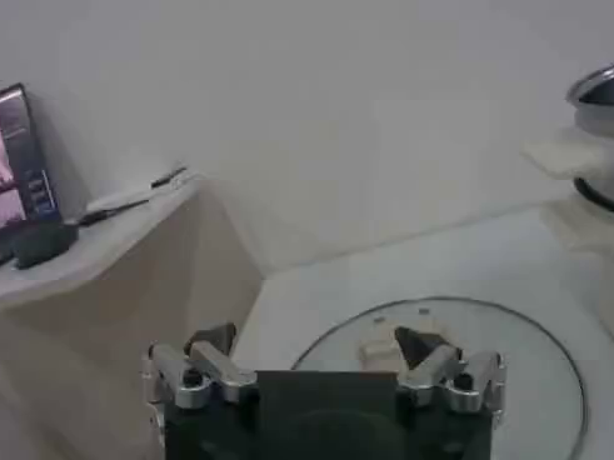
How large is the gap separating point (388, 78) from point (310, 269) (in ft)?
1.109

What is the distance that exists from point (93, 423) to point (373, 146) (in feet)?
3.125

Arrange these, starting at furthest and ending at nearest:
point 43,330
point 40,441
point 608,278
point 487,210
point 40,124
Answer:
point 40,441, point 43,330, point 40,124, point 487,210, point 608,278

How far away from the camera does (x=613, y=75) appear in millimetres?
376

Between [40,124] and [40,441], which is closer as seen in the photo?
[40,124]

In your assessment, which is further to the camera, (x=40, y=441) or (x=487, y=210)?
(x=40, y=441)

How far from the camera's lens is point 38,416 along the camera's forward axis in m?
1.031

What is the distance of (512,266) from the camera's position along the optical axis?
53.0 centimetres

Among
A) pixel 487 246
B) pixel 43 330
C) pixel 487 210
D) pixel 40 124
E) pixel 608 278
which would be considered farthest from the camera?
pixel 43 330

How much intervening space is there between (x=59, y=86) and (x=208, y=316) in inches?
19.63

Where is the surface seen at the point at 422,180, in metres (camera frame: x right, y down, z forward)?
(0.185, -0.079, 0.668)

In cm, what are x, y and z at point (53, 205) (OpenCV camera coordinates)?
(-43.6, -4.2, 69.4)

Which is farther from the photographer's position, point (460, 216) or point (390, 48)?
point (460, 216)

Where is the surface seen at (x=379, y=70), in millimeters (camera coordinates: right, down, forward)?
(107, -236, 613)

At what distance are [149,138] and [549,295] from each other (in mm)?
638

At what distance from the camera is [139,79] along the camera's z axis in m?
0.671

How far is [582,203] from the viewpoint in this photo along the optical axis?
333mm

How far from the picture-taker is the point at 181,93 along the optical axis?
0.669 metres

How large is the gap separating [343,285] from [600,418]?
36.5 centimetres

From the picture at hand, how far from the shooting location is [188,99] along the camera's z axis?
0.671 meters

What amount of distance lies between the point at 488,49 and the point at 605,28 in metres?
0.145

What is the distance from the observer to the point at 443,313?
0.488 meters

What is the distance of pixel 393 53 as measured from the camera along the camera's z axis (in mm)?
601
